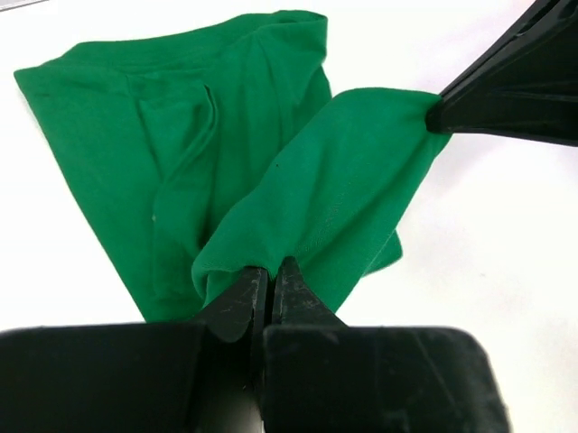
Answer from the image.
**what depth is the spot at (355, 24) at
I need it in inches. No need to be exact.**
13 in.

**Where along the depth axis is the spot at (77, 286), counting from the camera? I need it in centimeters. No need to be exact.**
23 cm.

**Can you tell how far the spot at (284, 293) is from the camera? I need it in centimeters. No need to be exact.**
10 cm.

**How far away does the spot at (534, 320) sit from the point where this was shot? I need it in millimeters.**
322 mm.

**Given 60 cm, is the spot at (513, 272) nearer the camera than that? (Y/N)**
Y.

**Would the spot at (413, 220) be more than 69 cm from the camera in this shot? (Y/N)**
N.

